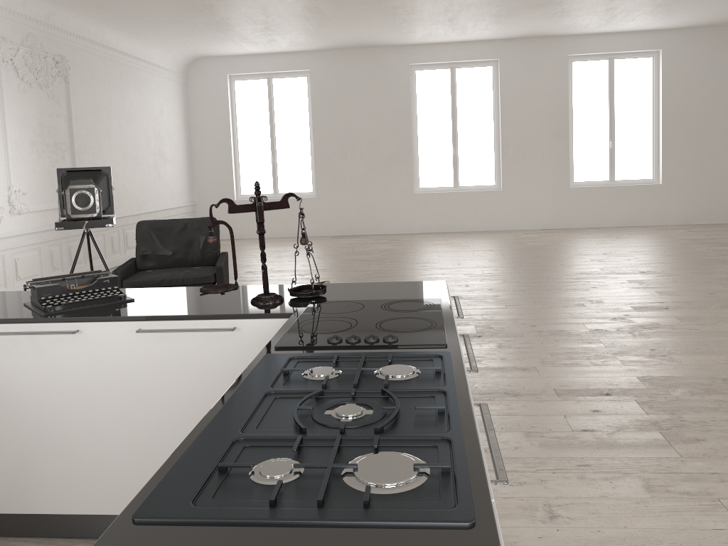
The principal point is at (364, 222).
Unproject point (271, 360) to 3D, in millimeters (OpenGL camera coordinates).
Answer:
(-252, -376, -1720)

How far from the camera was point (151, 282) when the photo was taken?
5555mm

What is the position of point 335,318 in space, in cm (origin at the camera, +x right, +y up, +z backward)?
(-10, -33, -216)

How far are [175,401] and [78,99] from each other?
784 centimetres

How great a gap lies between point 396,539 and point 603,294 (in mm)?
6079

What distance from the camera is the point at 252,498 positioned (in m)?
1.01

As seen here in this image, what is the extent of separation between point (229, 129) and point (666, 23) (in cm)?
874

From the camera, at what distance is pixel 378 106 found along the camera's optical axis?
12.9m

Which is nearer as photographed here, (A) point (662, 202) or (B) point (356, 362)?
(B) point (356, 362)

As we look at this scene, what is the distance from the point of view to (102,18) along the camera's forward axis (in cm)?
932

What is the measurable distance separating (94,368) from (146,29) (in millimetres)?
9145

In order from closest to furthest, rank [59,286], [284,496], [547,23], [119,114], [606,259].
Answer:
[284,496]
[59,286]
[606,259]
[119,114]
[547,23]

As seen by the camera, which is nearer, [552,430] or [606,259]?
[552,430]

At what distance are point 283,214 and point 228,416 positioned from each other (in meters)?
12.0

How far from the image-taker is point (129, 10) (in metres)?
9.13

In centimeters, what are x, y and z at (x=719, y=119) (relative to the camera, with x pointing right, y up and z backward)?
(696, 203, -1229)

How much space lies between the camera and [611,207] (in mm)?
12629

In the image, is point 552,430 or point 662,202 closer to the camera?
point 552,430

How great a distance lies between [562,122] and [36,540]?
11.8m

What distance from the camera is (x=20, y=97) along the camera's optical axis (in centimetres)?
770

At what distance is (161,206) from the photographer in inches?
463

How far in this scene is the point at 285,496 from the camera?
3.30 feet

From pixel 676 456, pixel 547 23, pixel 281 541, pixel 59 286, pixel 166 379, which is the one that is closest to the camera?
pixel 281 541
